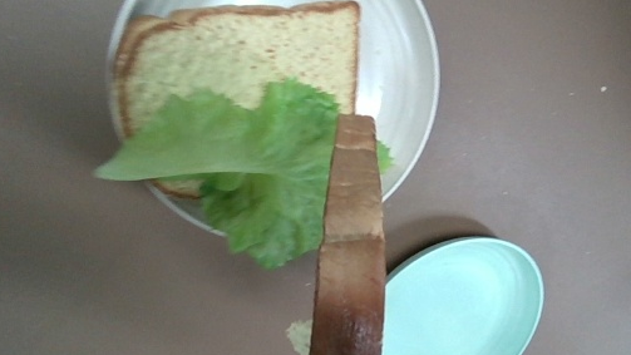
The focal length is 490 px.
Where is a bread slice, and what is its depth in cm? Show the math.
Position in the image: (228, 50)
Edges: (114, 77), (357, 51)
Size in the image = sqrt((357 - 114)^2 + (77 - 51)^2) = 244 px
Actual size ≈ 13.9 cm
Distance = focal length * actual size / size in the image = 490 * 13.9 / 244 = 27.9 cm
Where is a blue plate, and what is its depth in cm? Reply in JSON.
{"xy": [463, 310], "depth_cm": 47.3}
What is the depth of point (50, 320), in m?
0.32
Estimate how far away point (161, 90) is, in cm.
25.6
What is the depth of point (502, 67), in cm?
37.8
